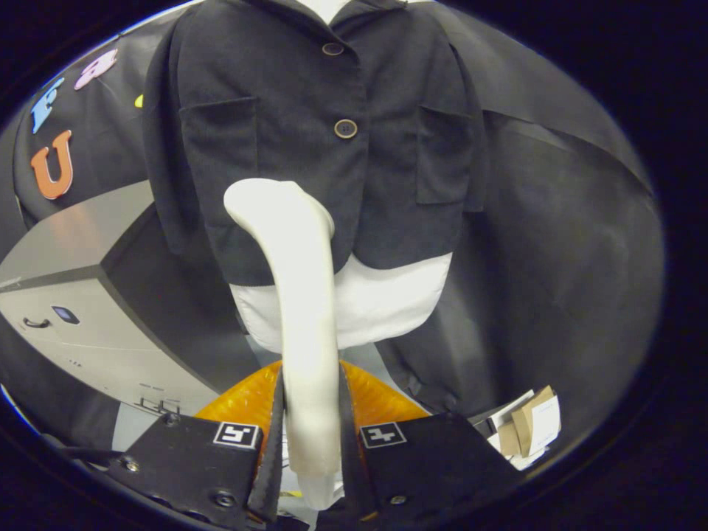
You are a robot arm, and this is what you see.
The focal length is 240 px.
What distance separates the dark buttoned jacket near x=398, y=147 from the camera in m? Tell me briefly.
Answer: 0.235m.
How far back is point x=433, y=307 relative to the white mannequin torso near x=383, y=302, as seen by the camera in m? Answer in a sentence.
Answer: It's 0.061m farther away.
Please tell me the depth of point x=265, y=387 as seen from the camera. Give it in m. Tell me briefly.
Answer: Roughly 0.098m.
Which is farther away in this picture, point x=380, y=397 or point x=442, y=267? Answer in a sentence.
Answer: That would be point x=442, y=267.
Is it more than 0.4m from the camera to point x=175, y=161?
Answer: No.
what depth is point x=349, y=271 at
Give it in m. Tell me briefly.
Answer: 0.308m.
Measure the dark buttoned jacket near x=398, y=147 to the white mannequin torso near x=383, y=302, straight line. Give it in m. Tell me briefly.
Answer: ~0.251m
